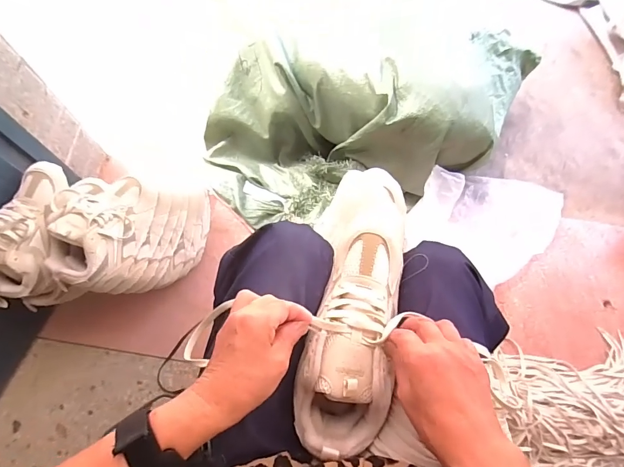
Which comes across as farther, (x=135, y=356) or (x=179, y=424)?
(x=135, y=356)

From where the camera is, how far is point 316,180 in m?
0.960

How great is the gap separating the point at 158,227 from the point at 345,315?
0.481 m

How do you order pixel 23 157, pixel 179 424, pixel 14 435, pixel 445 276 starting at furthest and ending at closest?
1. pixel 14 435
2. pixel 23 157
3. pixel 445 276
4. pixel 179 424

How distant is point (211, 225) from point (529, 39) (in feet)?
3.833

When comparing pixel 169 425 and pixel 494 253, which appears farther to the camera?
pixel 494 253

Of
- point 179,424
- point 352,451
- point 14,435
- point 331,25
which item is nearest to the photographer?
point 179,424

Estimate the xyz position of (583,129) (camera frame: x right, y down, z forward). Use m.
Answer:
(0.811, -0.311, 1.111)

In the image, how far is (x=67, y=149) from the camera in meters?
0.825

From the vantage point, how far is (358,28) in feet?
3.486

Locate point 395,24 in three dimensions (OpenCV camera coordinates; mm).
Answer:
(231, -579, 1037)

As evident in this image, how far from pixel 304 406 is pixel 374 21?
1.053 m

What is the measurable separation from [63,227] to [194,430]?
461mm

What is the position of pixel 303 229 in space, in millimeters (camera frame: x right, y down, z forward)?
(-10, -5, 438)

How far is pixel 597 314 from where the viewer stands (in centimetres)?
88.5

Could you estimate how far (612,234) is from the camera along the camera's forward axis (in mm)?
958

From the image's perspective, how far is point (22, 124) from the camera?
2.293 ft

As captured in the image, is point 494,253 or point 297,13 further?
point 297,13

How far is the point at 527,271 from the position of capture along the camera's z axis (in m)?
0.904

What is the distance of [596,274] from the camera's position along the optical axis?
922 mm

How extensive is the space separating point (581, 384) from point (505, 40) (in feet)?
2.722

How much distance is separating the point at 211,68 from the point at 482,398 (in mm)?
1256

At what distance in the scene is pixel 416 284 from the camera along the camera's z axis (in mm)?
413
